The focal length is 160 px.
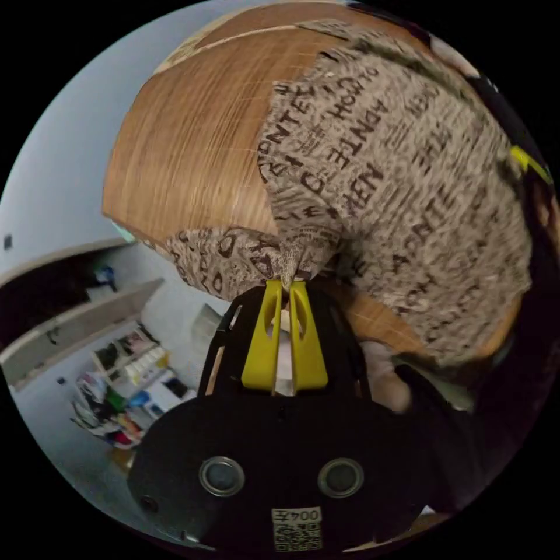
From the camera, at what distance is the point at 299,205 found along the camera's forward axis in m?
0.246

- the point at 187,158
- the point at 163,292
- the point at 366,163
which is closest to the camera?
the point at 366,163

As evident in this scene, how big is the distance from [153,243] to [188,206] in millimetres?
190

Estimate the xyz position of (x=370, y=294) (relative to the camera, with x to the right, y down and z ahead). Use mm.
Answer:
(151, 16, 262)

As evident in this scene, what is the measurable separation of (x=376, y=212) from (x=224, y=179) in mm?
292

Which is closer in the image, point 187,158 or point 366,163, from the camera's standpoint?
point 366,163

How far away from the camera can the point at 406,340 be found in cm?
27.1

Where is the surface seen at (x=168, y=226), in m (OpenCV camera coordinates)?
(-0.301, -0.154, 0.354)

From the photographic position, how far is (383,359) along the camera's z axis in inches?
11.78

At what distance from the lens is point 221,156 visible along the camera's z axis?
0.268 metres

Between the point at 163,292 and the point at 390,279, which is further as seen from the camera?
the point at 163,292

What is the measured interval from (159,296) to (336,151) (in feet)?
6.785

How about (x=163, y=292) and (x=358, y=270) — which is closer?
(x=358, y=270)

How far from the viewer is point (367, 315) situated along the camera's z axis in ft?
0.914

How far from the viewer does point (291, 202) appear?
0.249 m

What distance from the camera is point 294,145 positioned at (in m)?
0.224

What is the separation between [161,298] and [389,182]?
209.9cm

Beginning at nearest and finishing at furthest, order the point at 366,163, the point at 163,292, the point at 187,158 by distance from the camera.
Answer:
the point at 366,163
the point at 187,158
the point at 163,292

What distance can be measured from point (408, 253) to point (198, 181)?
44.7 centimetres

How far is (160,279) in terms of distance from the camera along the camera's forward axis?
143.0 centimetres

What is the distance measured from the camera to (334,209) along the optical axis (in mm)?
236

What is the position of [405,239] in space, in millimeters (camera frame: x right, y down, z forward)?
(203, -75, 221)

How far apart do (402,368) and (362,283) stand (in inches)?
9.83
